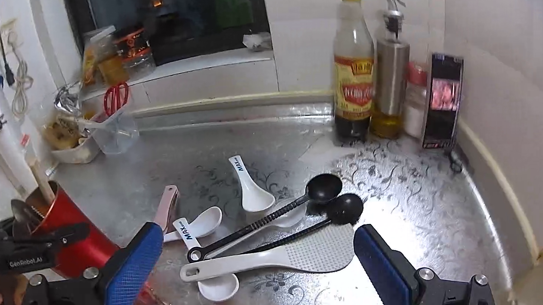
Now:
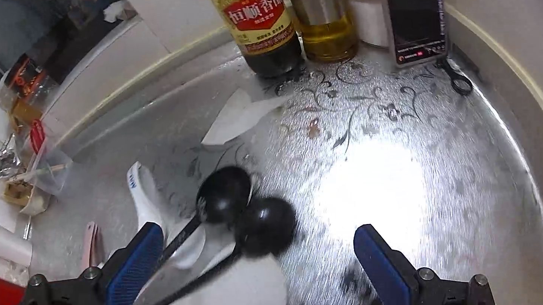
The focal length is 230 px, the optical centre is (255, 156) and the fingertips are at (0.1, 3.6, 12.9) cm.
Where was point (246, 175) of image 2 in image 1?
[339, 180]
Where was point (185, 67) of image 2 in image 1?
[286, 106]
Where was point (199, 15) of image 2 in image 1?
[314, 76]
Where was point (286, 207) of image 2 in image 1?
[360, 202]
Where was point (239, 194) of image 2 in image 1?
[333, 190]
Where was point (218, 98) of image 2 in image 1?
[306, 136]
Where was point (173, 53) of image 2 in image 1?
[281, 93]
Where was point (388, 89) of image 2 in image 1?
[414, 160]
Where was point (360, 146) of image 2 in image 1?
[396, 185]
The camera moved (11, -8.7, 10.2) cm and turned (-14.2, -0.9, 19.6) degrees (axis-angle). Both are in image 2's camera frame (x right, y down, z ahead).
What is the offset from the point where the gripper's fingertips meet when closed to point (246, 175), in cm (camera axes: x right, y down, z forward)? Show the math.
Same point in image 1: (339, 180)
Lens distortion: too large to triangulate
Depth by eye: about 16.8 cm
Right of the camera = (x - centre x) * depth / focal length = (246 - 255) * 16.8 / 230 = -0.7 cm
Down from the camera = (y - centre y) * depth / focal length = (175 - 156) * 16.8 / 230 = 1.4 cm
Offset = (right, down, depth) - fingertips = (-0.7, 1.4, 16.8) - (0.1, 3.6, 12.9) = (-0.8, -2.2, 3.9) cm
Between the fingers? no
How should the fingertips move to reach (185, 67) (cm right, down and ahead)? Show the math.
Same point in image 1: (286, 106)
Lens distortion: too large to triangulate
Depth by eye: about 29.2 cm
Right of the camera: about -9.8 cm
Down from the camera: about -12.4 cm
Offset = (right, down, depth) - fingertips = (-9.8, -12.4, 29.2) - (0.1, 3.6, 12.9) = (-9.9, -16.0, 16.3) cm
Between the fingers? no
